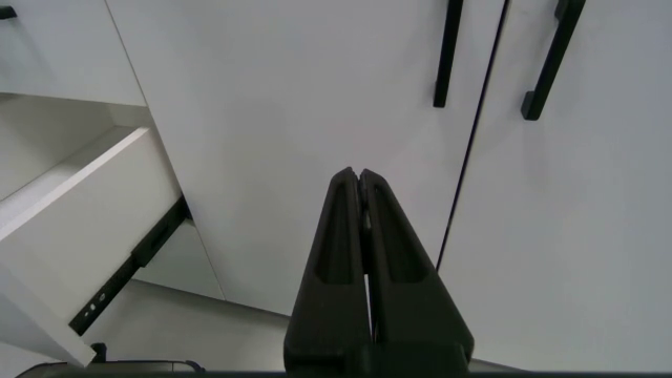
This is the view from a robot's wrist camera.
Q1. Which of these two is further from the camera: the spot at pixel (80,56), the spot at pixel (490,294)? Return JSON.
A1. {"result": "spot at pixel (490,294)"}

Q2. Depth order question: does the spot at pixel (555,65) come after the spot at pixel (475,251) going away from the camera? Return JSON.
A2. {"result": false}

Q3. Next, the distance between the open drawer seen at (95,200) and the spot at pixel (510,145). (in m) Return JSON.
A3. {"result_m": 0.475}

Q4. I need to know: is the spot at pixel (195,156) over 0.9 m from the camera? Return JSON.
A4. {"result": false}

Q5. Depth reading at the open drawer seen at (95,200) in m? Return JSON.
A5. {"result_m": 0.408}

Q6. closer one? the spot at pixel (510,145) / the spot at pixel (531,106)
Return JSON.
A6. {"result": "spot at pixel (531,106)"}

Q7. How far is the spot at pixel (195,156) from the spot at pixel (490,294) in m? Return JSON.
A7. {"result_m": 0.465}

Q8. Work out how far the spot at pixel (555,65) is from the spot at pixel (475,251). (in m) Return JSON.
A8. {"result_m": 0.257}

